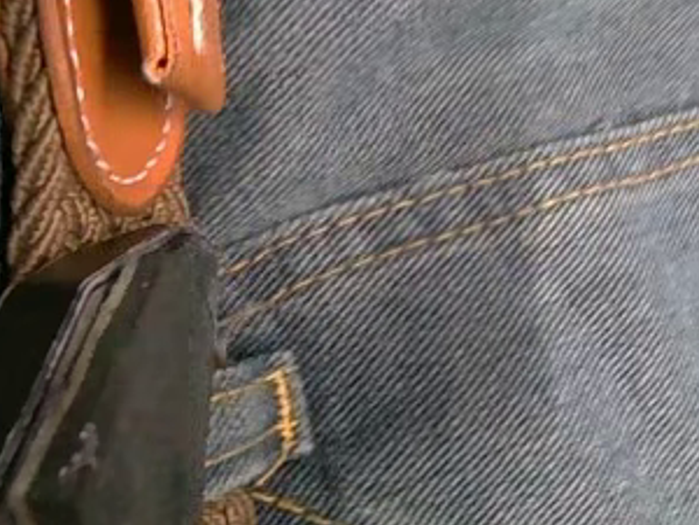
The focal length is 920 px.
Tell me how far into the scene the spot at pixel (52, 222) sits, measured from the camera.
88mm

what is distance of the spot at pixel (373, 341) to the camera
123mm

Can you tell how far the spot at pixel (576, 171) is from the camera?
137mm

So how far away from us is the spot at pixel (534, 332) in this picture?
132mm

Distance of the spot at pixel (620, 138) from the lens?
141mm

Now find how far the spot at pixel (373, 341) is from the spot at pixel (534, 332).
25mm

